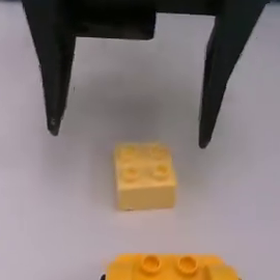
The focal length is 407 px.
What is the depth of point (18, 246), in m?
0.222
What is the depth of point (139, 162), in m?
0.236
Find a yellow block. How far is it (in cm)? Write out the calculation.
Position in the image: (144, 178)
Endpoints: (116, 177), (175, 174)
Apparent size = √((175 - 116)² + (177 - 174)²) = 59 px
Real size ≈ 3.4 cm
Depth = focal length · real size / apparent size = 407 · 3.4 / 59 = 23.5 cm
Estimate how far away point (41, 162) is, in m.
0.266
